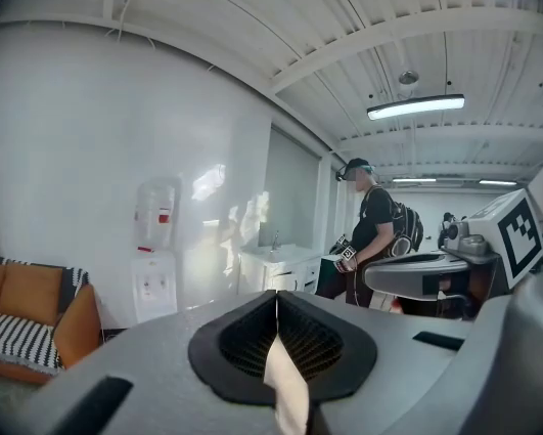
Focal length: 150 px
How much larger is the depth of the surface at (260, 219) than that of the surface at (187, 202) in feet? A rough figure will do. -> About 2 feet
Estimate the distance that separates the surface at (343, 213) and the surface at (187, 202). Answer in feet. A rough figure will do. -> About 12 feet
i need the depth for the surface at (387, 169)
Answer in feet. A rough figure will do. -> About 12 feet
Farther one, the surface at (148, 207) or the surface at (329, 221)? -> The surface at (329, 221)
Distance between the surface at (148, 207) and the surface at (234, 86) please
Answer in feet. A rough figure will do. -> About 5 feet
Can you tell me whether the surface at (343, 213) or the surface at (234, 86) is closer to the camera? -> The surface at (234, 86)
In three-dimensional space, how far apart are the surface at (387, 169) and the surface at (260, 219) in feet? A rough figure will do. -> About 14 feet
